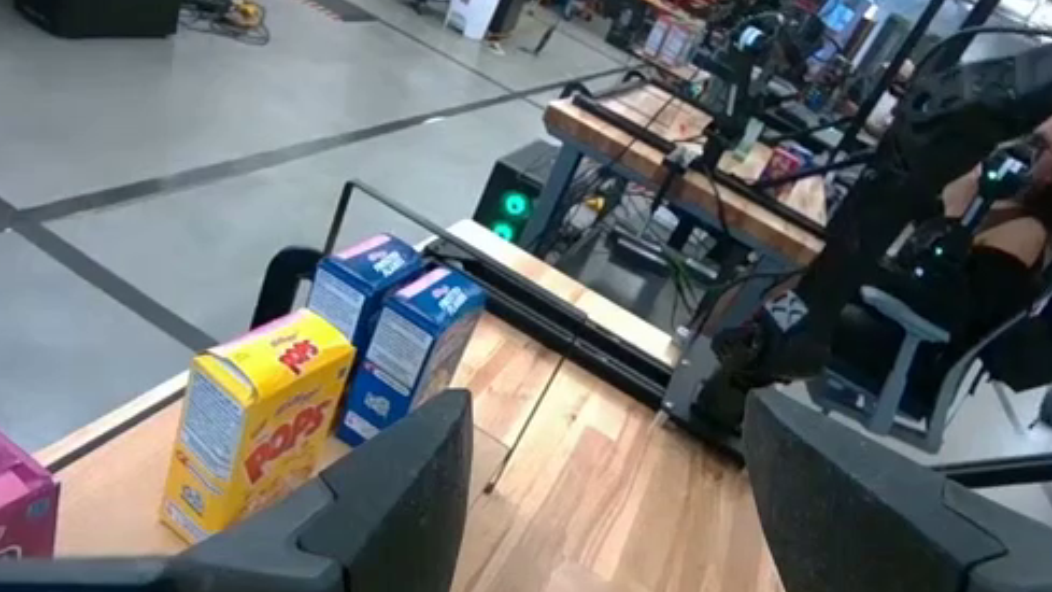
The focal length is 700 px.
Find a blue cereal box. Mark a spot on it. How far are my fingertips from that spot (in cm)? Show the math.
Where the fingertips would meet: at (619, 424), depth ~ 11.0 cm
Blue cereal box: at (362, 272), depth ~ 43.8 cm
Ahead = object depth - fingertip depth = 43.8 - 11.0 = 32.8 cm
Right of the fingertips ~ -13.1 cm
Down from the fingertips ~ -3.8 cm
Straight-line distance = sqrt(ahead**2 + right**2 + down**2) = sqrt(32.8**2 + (-13.1)**2 + (-3.8)**2) = 35.5 cm
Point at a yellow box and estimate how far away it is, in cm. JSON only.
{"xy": [265, 384], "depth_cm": 32.8}
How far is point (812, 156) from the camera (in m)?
2.174
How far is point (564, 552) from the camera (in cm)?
54.8
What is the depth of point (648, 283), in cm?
286.4
